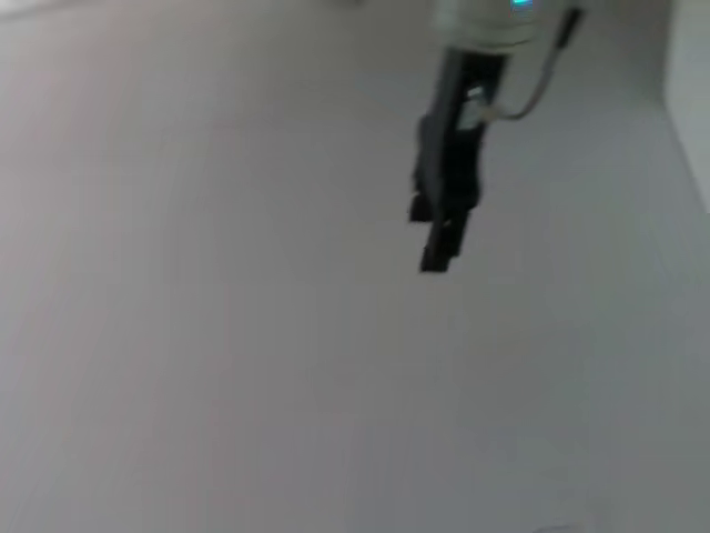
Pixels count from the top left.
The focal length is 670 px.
Prompt: Tell me which of the spot at pixel (54,434) and the spot at pixel (265,86) sits nearer to the lens.
Response: spot at pixel (54,434)

Prompt: Identify whichever of the spot at pixel (118,405) and the spot at pixel (125,104) lies farther from the camera.
Response: spot at pixel (125,104)

Prompt: What is the depth value of the spot at pixel (58,126)? (Unit: centimeters) Roughly is fine.
Response: 82

Prompt: Estimate the real-world distance between the spot at pixel (125,104) and the spot at pixel (265,86). (Unit: centimeters) Roughly is fine.
Response: 17

Prompt: Please report the distance between the lens and the spot at pixel (286,67). (Unit: centimeters) Roughly is fine.
Response: 82

Prompt: Is the spot at pixel (398,47) less than 38 cm out from the lens? Yes or no?
Response: No

Prompt: How much is the distance from the spot at pixel (398,47) to the spot at pixel (58,126)? (Unit: centimeters) Roughly is fine.
Response: 42

